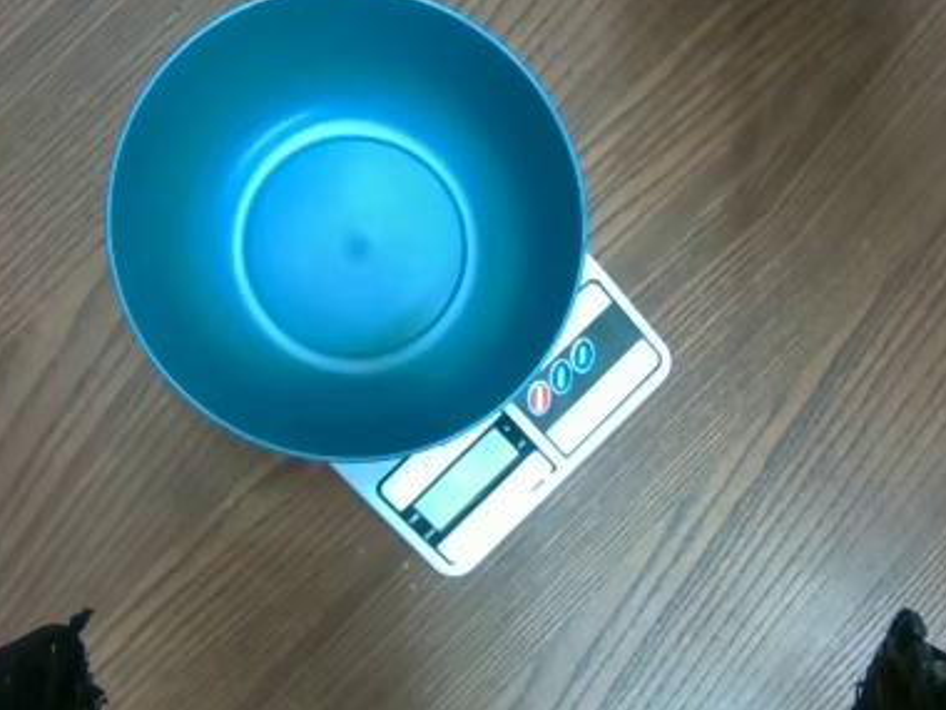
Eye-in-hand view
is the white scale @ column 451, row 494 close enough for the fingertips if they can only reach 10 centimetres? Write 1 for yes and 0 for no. 0
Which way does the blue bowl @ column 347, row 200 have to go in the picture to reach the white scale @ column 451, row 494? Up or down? down
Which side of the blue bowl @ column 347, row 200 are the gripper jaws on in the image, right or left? right
